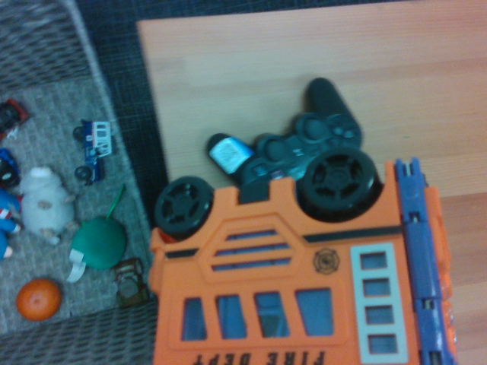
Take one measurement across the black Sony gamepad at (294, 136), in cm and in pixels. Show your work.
Physical size: about 13.1 cm
Endpoints: (227, 174), (347, 107)
Apparent size = sqrt((347 - 227)^2 + (174 - 107)^2) = 137 px
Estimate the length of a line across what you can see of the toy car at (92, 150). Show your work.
Physical size: about 11.3 cm
Endpoints: (91, 122), (94, 182)
Apparent size = sqrt((94 - 91)^2 + (182 - 122)^2) = 60 px
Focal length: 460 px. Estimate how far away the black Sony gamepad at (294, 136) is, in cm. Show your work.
Depth = focal length * physical size / apparent size = 460 * 13.1 / 137 = 44.0 cm
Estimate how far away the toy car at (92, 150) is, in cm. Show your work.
Depth = focal length * physical size / apparent size = 460 * 11.3 / 60 = 86.6 cm
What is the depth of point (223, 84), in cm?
47.4
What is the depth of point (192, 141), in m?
0.47
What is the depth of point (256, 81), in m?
0.48
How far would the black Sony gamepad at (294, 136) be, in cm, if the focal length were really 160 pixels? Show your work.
Depth = focal length * physical size / apparent size = 160 * 13.1 / 137 = 15.3 cm
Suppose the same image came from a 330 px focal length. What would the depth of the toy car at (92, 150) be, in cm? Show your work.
Depth = focal length * physical size / apparent size = 330 * 11.3 / 60 = 62.2 cm
